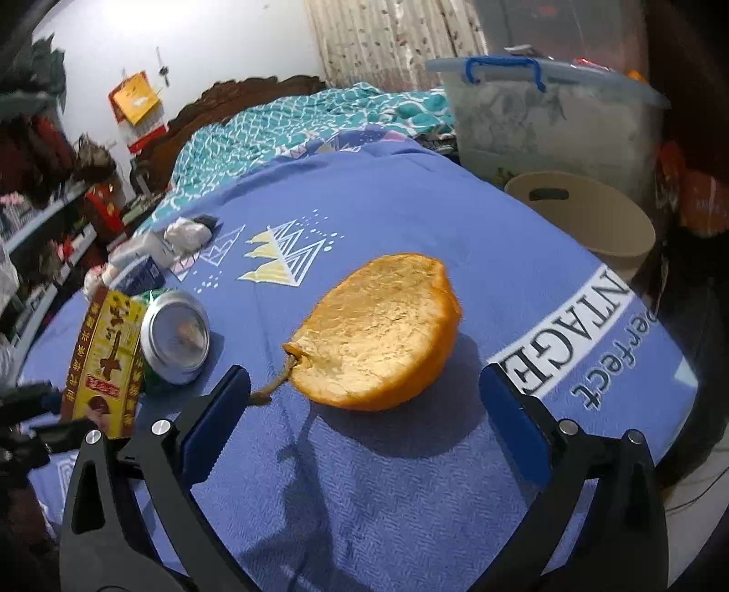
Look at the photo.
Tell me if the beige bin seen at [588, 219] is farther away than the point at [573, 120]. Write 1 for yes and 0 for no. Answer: 1
